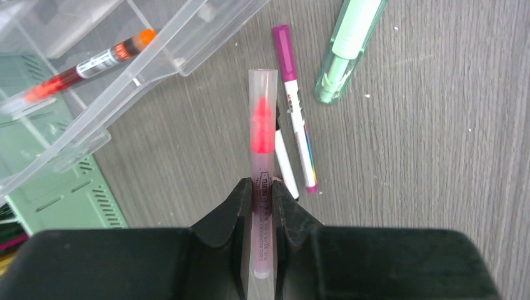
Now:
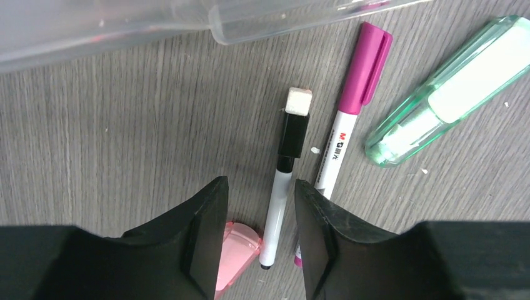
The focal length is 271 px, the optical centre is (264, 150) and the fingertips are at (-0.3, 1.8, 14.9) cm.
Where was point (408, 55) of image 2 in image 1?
[314, 30]
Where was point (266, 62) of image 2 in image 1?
[239, 72]
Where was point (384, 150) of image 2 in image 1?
[324, 93]
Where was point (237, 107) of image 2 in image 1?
[235, 104]
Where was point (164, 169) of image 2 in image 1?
[213, 157]
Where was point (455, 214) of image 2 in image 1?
[409, 117]
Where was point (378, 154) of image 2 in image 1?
[323, 97]
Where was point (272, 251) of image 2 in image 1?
[292, 187]
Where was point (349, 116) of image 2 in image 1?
[290, 82]
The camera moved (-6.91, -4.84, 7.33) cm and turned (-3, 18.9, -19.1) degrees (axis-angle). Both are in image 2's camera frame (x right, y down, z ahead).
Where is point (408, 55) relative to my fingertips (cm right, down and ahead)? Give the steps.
In image 1: (314, 30)
Lens distortion: small
With the camera's turn undone = (314, 30) rotated by (3, -18.9, 19.1) degrees = (264, 25)
Parallax in x = 264 - 408 = -144 px
Pixels from centre = 264 - 264 = 0 px
Depth = (focal length * move right - pixels from centre * move ahead) / parallax = (271 * (-6.91) - 0 * 7.33) / (-144) = (-1872.61 - 0) / (-144) = -1872.61 / (-144) = 13.0 cm
Right of the camera = (x - centre x) * depth / focal length = (408 - 264) * 13.0 / 271 = 6.9 cm
Down from the camera = (y - centre y) * depth / focal length = (55 - 150) * 13.0 / 271 = -4.6 cm
From the fingertips = (right, down, depth) - fingertips = (6.9, -4.6, 13.0) - (-0.3, 1.8, 14.9) = (7.2, -6.4, -1.9) cm
Would closing now pinch that exact spot? no
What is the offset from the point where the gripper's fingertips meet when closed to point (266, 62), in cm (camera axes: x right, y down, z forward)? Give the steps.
In image 1: (239, 72)
Lens distortion: small
With the camera's turn undone = (239, 72) rotated by (3, -18.9, 19.1) degrees = (176, 30)
Parallax in x = 176 - 266 = -90 px
Pixels from centre = 176 - 264 = -88 px
Depth = (focal length * move right - pixels from centre * move ahead) / parallax = (271 * (-6.91) - (-88) * 7.33) / (-90) = (-1872.61 - (-645.04)) / (-90) = -1227.57 / (-90) = 13.6 cm
Right of the camera = (x - centre x) * depth / focal length = (266 - 264) * 13.6 / 271 = 0.1 cm
Down from the camera = (y - centre y) * depth / focal length = (62 - 150) * 13.6 / 271 = -4.4 cm
From the fingertips = (right, down, depth) - fingertips = (0.1, -4.4, 13.6) - (-0.3, 1.8, 14.9) = (0.4, -6.2, -1.3) cm
Would closing now pinch that exact spot? no
